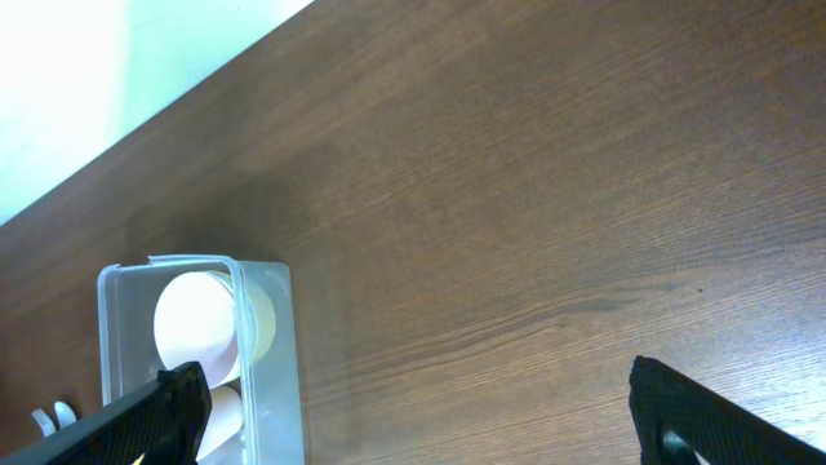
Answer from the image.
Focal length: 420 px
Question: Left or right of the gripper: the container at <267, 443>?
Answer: Hmm, left.

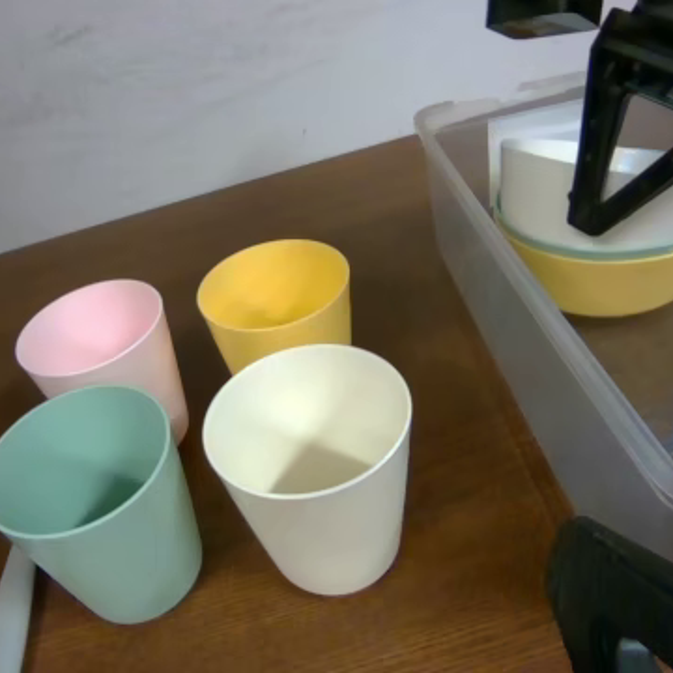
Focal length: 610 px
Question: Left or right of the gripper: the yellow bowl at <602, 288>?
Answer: Hmm, right.

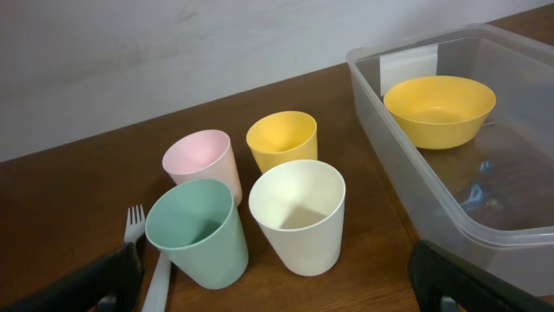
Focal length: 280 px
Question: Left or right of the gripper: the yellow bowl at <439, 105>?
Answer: Hmm, right.

